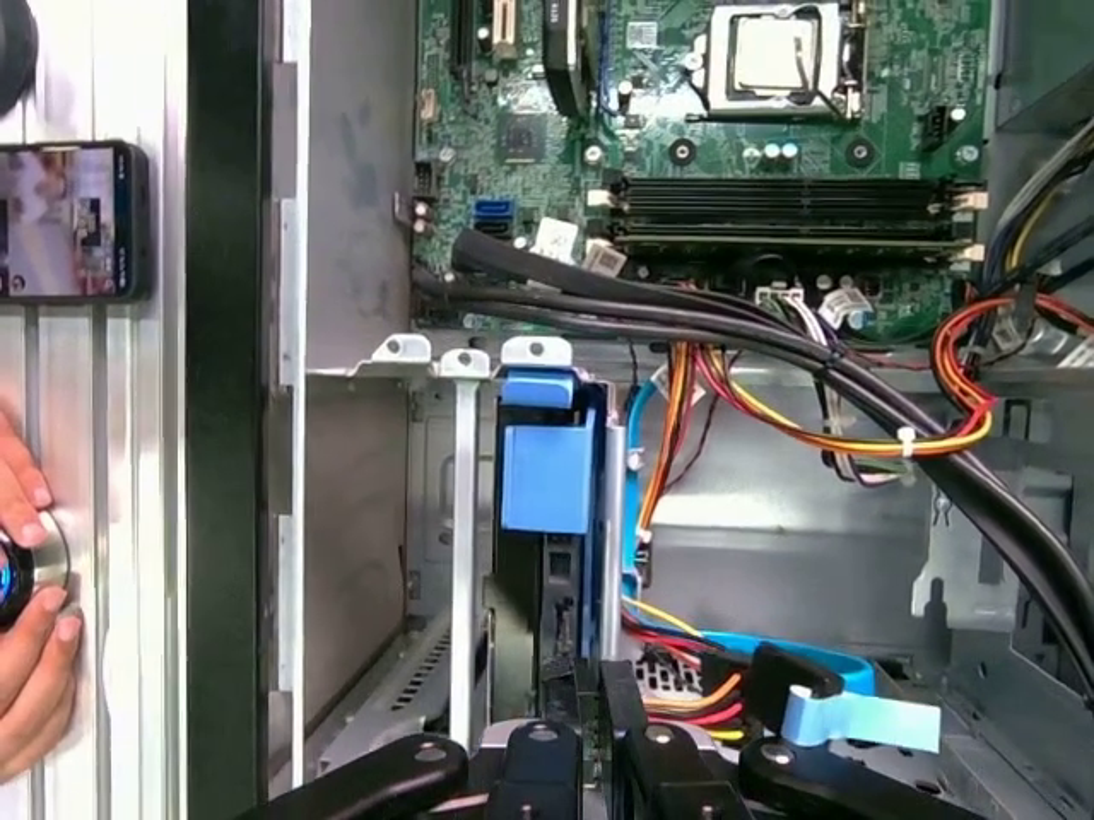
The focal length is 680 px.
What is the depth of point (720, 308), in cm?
23.6
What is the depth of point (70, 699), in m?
0.354
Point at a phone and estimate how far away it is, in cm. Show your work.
Location: (74, 197)
Edge pixels: (76, 142), (76, 303)
Size in the image = 303 - 142 = 161 px
Actual size ≈ 7.9 cm
Distance from the camera = focal length * actual size / size in the image = 680 * 7.9 / 161 = 33.4 cm
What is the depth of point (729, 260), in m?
0.280
